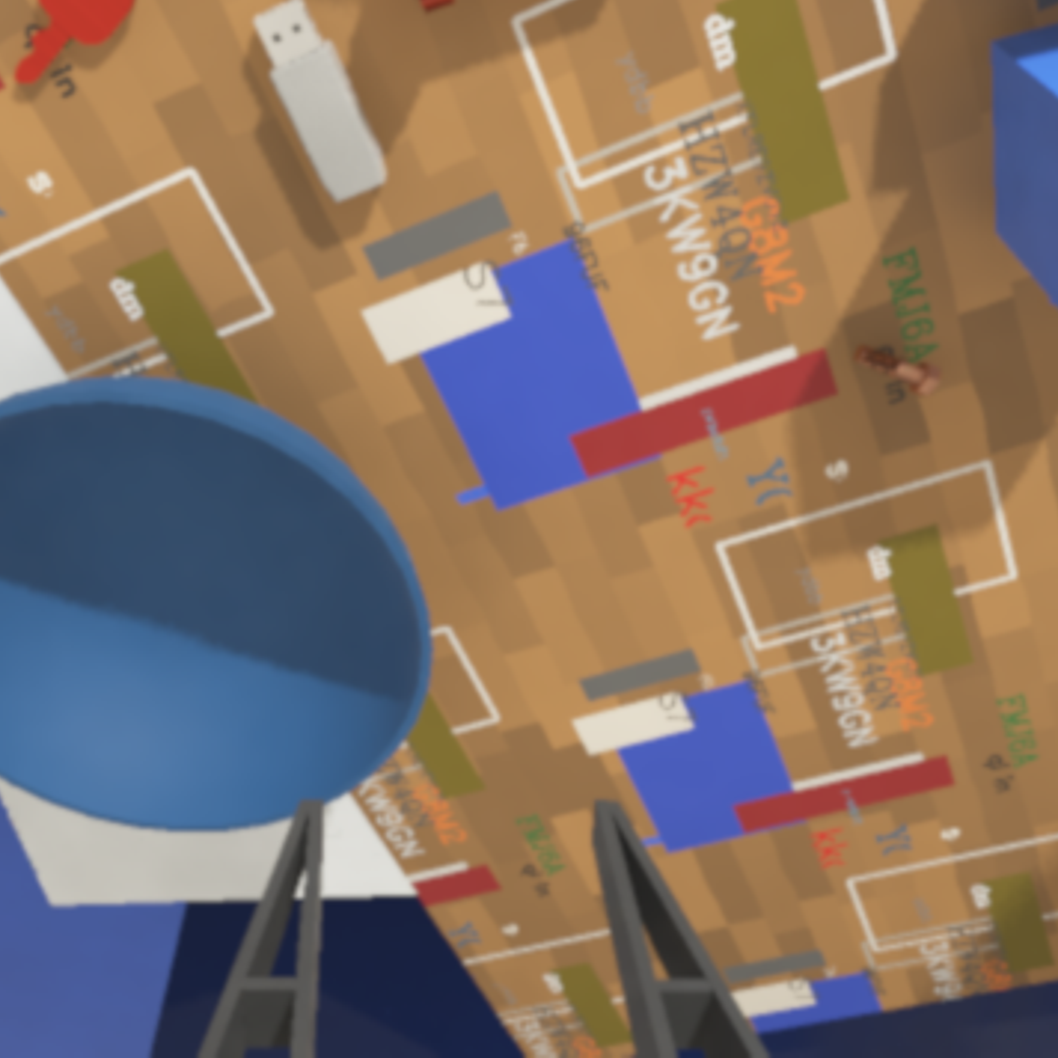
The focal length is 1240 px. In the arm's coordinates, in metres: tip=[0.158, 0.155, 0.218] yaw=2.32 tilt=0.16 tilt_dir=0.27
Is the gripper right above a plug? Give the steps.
Plug: at (319, 102)
Going straight down, the gripper lands at: (475, 203)
Error right in the image ≈ -0.039 m
Error up in the image ≈ 0.028 m
Image right, in the arm's axes = (cos(yaw), sin(yaw)) = (cos(2.32), sin(2.32)) = (-0.681, 0.732)
Image up, in the arm's axes = (-sin(yaw), cos(yaw)) = (-0.732, -0.681)
Move = error right * image right + error up * image up = -0.039 * (-0.681, 0.732) + 0.028 * (-0.732, -0.681) = (0.006, -0.048) m
Goal = tip + move = (0.158, 0.155) + (0.006, -0.048) = (0.164, 0.107) m
Length of the move = sqrt(0.006^2 + (-0.048)^2) = 0.048 m
Lined up (within 0.02 m)? 0.048 >= 0.02, so no
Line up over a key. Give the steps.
Key: at (75, 19)
Going straight down, the gripper lands at: (475, 203)
Error right in the image ≈ -0.097 m
Error up in the image ≈ 0.044 m
Image right, in the arm's axes = (cos(yaw), sin(yaw)) = (cos(2.32), sin(2.32)) = (-0.681, 0.732)
Image up, in the arm's axes = (-sin(yaw), cos(yaw)) = (-0.732, -0.681)
Move = error right * image right + error up * image up = -0.097 * (-0.681, 0.732) + 0.044 * (-0.732, -0.681) = (0.034, -0.101) m
Goal = tip + move = (0.158, 0.155) + (0.034, -0.101) = (0.192, 0.054) m
Length of the move = sqrt(0.034^2 + (-0.101)^2) = 0.107 m
Lined up to begin with (within 0.02 m)? 0.107 >= 0.02, so no
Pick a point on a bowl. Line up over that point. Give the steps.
Bowl: at (150, 604)
Going straight down, the gripper lands at: (475, 203)
Error right in the image ≈ -0.098 m
Error up in the image ≈ -0.136 m
Image right, in the arm's axes = (cos(yaw), sin(yaw)) = (cos(2.32), sin(2.32)) = (-0.681, 0.732)
Image up, in the arm's axes = (-sin(yaw), cos(yaw)) = (-0.732, -0.681)
Move = error right * image right + error up * image up = -0.098 * (-0.681, 0.732) + (-0.136) * (-0.732, -0.681) = (0.166, 0.021) m
Goal = tip + move = (0.158, 0.155) + (0.166, 0.021) = (0.324, 0.176) m
Length of the move = sqrt(0.166^2 + 0.021^2) = 0.167 m
Lined up to begin with (within 0.02 m)? 0.167 >= 0.02, so no
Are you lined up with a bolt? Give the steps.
Bolt: at (901, 370)
Going straight down, the gripper lands at: (475, 203)
Error right in the image ≈ 0.115 m
Error up in the image ≈ -0.040 m
Image right, in the arm's axes = (cos(yaw), sin(yaw)) = (cos(2.32), sin(2.32)) = (-0.681, 0.732)
Image up, in the arm's axes = (-sin(yaw), cos(yaw)) = (-0.732, -0.681)
Move = error right * image right + error up * image up = 0.115 * (-0.681, 0.732) + (-0.040) * (-0.732, -0.681) = (-0.049, 0.111) m
Goal = tip + move = (0.158, 0.155) + (-0.049, 0.111) = (0.109, 0.266) m
Length of the move = sqrt((-0.049)^2 + 0.111^2) = 0.121 m
Lined up (within 0.02 m)? 0.121 >= 0.02, so no
